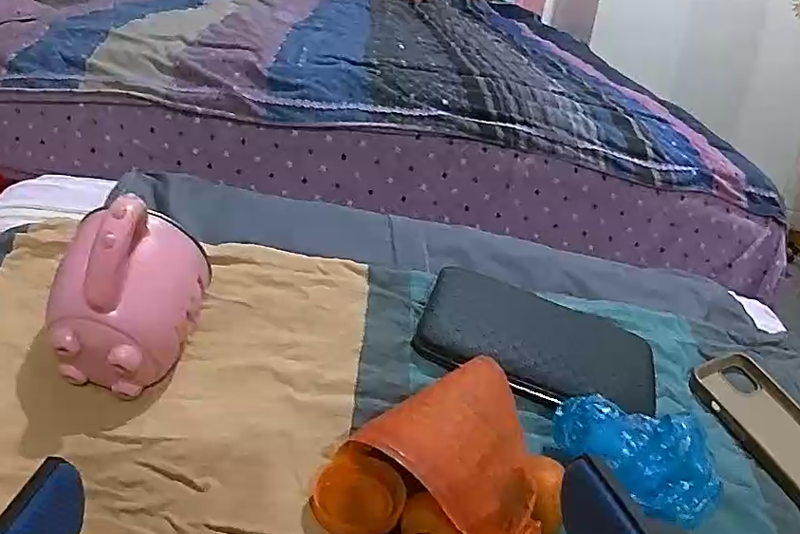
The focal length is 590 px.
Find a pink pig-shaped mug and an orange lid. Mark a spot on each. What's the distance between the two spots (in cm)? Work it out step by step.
Pink pig-shaped mug: at (124, 302), depth ≈ 25.0 cm
Orange lid: at (359, 502), depth ≈ 23.1 cm
Gap in the image plane ≈ 13.1 cm
Depth gap = 25.0 - 23.1 = 1.9 cm
Total distance = √(gap in the image plane² + depth gap²) = √(13.1² + 1.9²) = 13.2 cm
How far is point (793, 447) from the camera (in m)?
0.29
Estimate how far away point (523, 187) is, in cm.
84.3
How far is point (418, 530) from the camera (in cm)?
21.8
